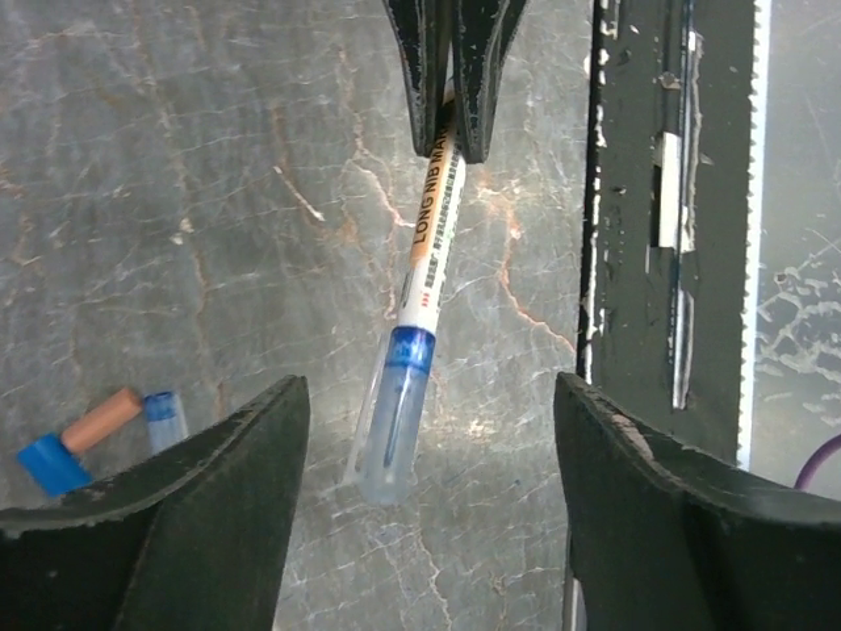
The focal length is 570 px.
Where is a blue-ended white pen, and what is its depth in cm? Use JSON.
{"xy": [398, 384], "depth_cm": 14.0}
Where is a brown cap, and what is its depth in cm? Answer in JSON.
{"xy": [120, 408], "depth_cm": 24.1}
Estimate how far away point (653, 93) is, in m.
0.340
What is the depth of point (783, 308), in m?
0.374
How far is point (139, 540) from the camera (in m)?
0.064
